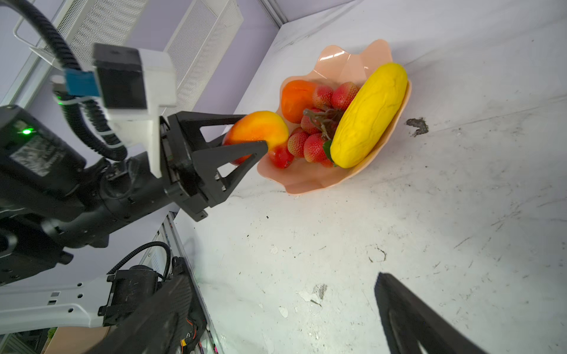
Input: State the gripper-frame displacement from the fingertips to the yellow oblong fruit located at (373,108). Answer in a sentence.
Output: 10.3 centimetres to the right, 4.7 centimetres up and 15.7 centimetres forward to get there.
Input: State the gripper-frame displacement from the fingertips to the fruit bowl located at (339,67). Answer in a sentence.
Output: 10.8 centimetres to the right, 8.3 centimetres up and 32.3 centimetres forward to get there.
